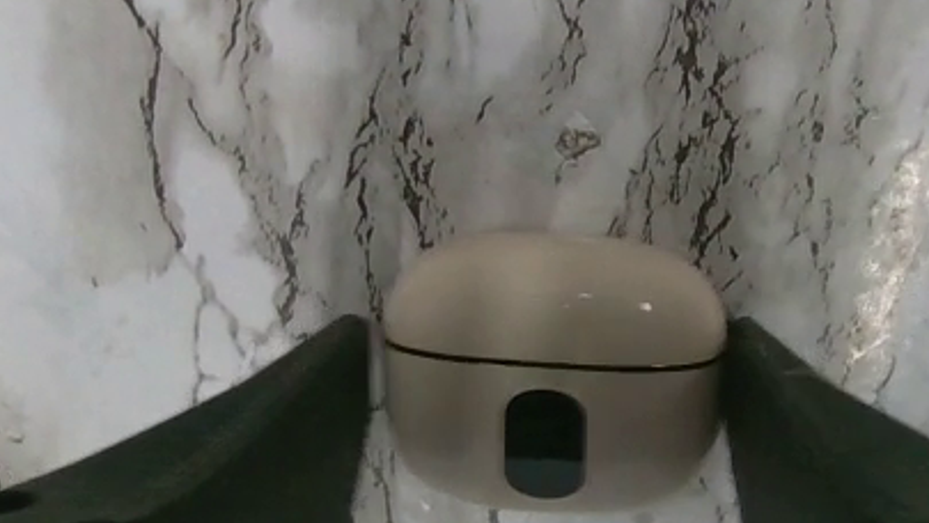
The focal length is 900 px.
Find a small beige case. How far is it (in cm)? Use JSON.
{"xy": [549, 361], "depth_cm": 13.0}
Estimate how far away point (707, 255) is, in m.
0.149
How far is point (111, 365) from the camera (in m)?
0.162
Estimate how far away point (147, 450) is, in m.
0.091
